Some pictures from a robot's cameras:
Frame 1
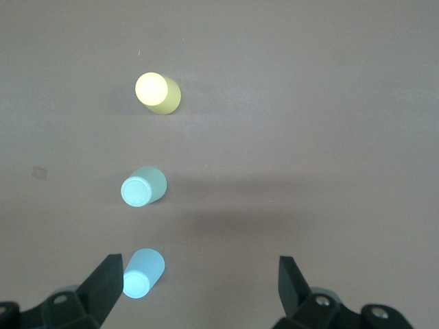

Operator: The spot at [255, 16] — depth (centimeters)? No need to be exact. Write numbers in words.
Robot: Fifty-two centimetres
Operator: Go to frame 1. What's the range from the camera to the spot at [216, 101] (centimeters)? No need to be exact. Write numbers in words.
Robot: Fifty-four centimetres
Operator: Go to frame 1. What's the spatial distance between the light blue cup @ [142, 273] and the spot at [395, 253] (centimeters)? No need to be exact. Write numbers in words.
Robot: Fifty-three centimetres
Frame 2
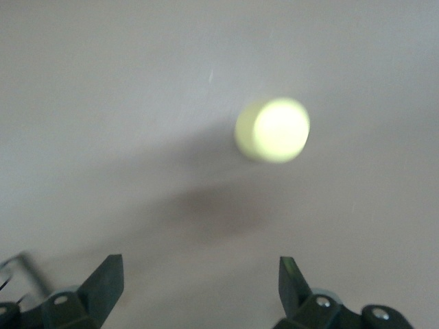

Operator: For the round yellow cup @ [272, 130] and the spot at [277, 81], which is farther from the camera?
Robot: The spot at [277, 81]
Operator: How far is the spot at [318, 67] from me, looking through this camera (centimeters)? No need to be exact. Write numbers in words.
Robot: Thirty-four centimetres
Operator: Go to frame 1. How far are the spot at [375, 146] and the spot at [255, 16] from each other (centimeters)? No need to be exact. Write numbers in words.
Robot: Thirty-five centimetres
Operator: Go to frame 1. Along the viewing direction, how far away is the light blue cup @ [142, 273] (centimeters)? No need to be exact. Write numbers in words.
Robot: Forty-nine centimetres
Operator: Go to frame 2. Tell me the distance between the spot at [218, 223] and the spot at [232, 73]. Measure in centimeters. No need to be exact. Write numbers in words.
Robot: Twenty centimetres
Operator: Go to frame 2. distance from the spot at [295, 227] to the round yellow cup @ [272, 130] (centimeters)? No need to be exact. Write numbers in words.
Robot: Seventeen centimetres
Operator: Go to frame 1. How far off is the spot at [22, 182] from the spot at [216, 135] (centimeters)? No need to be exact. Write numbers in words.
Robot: Forty-two centimetres
